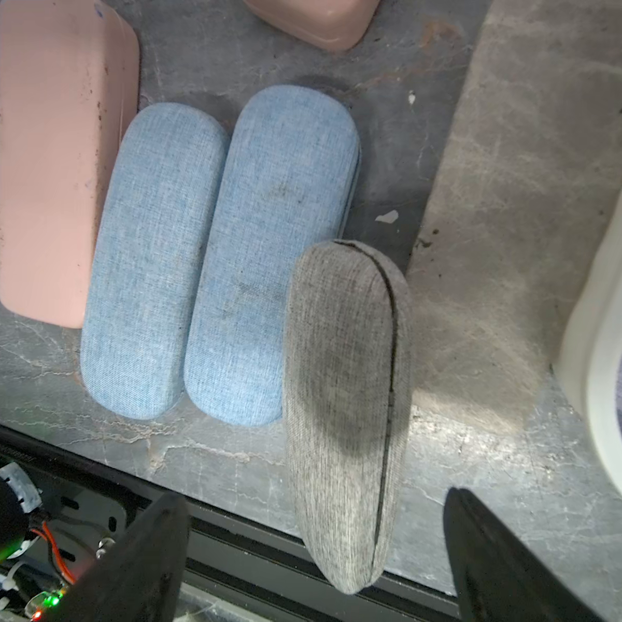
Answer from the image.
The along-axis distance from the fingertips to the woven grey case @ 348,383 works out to 3.6 cm.
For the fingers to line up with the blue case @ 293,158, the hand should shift 1.2 cm to the left.
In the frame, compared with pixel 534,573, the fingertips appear higher.
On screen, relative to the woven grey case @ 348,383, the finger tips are lower.
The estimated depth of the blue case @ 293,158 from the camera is 15.4 cm.
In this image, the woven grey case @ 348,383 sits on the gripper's right.
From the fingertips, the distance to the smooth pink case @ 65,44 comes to 23.3 cm.
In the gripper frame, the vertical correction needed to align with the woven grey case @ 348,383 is 1.2 cm up.
